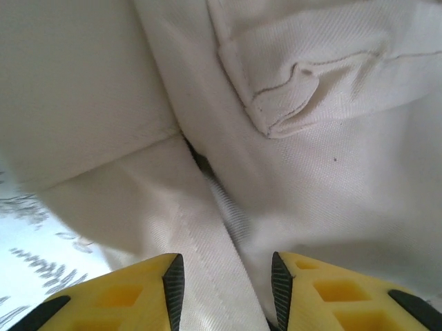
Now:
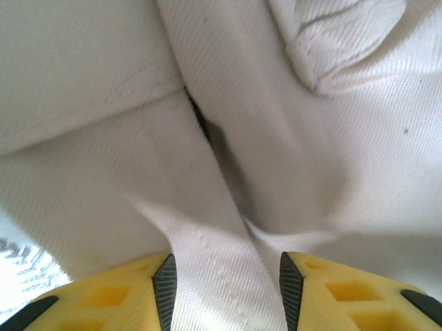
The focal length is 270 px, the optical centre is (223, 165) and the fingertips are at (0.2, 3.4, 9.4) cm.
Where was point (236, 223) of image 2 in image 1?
[222, 231]
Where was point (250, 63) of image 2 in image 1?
[222, 119]
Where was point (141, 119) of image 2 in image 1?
[151, 154]
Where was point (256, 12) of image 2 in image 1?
[223, 87]
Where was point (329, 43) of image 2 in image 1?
[273, 105]
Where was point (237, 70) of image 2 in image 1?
[214, 124]
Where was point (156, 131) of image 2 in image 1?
[161, 162]
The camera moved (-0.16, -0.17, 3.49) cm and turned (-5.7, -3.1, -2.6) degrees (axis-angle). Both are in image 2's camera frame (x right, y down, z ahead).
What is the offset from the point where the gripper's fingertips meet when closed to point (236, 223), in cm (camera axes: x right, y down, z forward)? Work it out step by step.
Same point in image 1: (222, 231)
Lens distortion: small
Without the rotation = (222, 231) rotated by (5.7, 3.1, 2.6) degrees = (234, 203)
Shift in y = 203 - 223 = -20 px
Pixels from centre = 203 - 165 = 38 px
Depth = (focal length · move down - pixels from centre · move ahead) / shift = (270 · (-0.17) - 38 · 3.49) / (-20) = (-45.9 - 132.62) / (-20) = -178.52 / (-20) = 8.9 cm
Right of the camera = (x - centre x) · depth / focal length = (236 - 223) · 8.9 / 270 = 0.4 cm
Down from the camera = (y - centre y) · depth / focal length = (223 - 165) · 8.9 / 270 = 1.9 cm
From the fingertips = (right, down, depth) - fingertips = (0.4, 1.9, 8.9) - (0.2, 3.4, 9.4) = (0.2, -1.5, -0.5) cm
Would closing now pinch that exact spot? maybe
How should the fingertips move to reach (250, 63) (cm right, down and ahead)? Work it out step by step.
Same point in image 1: (222, 119)
Lens distortion: small
Without the rotation = (222, 119) rotated by (5.7, 3.1, 2.6) degrees = (240, 91)
Shift in y = 91 - 63 = 28 px
Pixels from centre = 91 - 165 = -74 px
Depth = (focal length · move down - pixels from centre · move ahead) / shift = (270 · (-0.17) - (-74) · 3.49) / 28 = (-45.9 - (-258.26)) / 28 = 212.36 / 28 = 7.6 cm
Right of the camera = (x - centre x) · depth / focal length = (250 - 223) · 7.6 / 270 = 0.8 cm
Down from the camera = (y - centre y) · depth / focal length = (63 - 165) · 7.6 / 270 = -2.9 cm
From the fingertips = (right, down, depth) - fingertips = (0.8, -2.9, 7.6) - (0.2, 3.4, 9.4) = (0.6, -6.3, -1.8) cm
Would closing now pinch that exact spot? no
